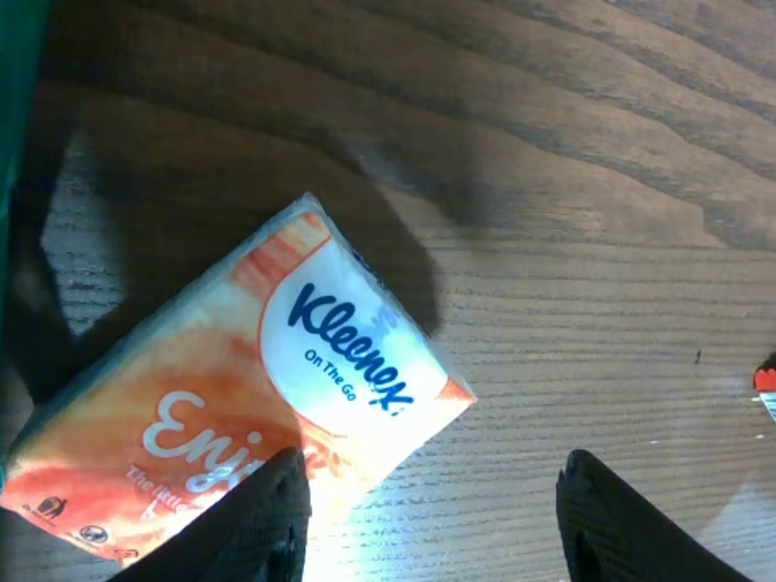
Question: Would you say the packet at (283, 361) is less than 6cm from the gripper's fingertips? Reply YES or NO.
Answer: YES

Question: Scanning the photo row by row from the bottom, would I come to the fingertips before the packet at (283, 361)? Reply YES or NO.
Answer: YES

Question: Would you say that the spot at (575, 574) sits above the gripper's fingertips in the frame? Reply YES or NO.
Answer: NO

